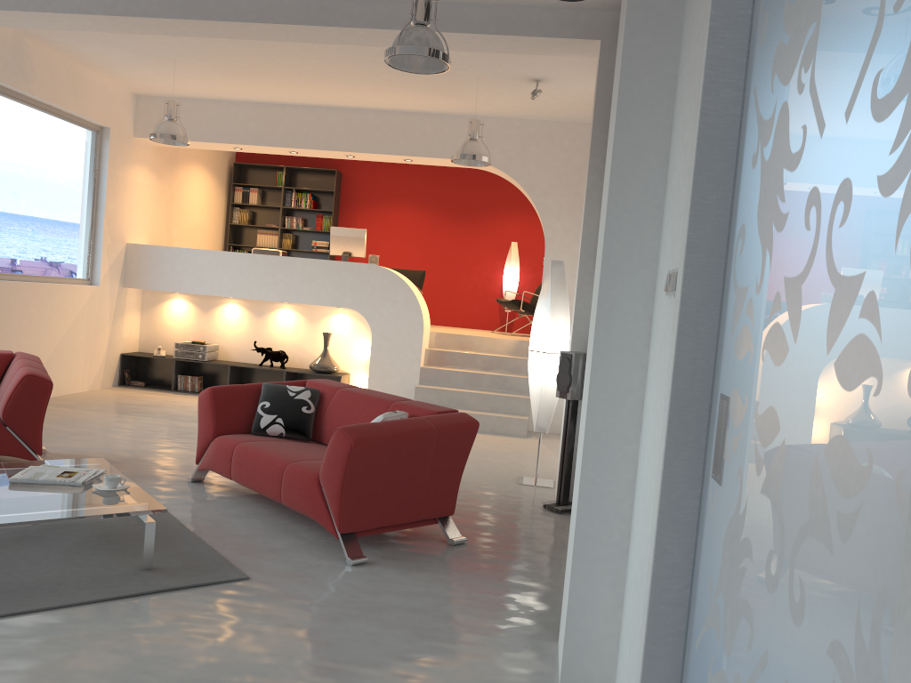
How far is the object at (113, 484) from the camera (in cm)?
395.1
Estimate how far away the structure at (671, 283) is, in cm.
240.3
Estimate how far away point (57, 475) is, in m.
4.042
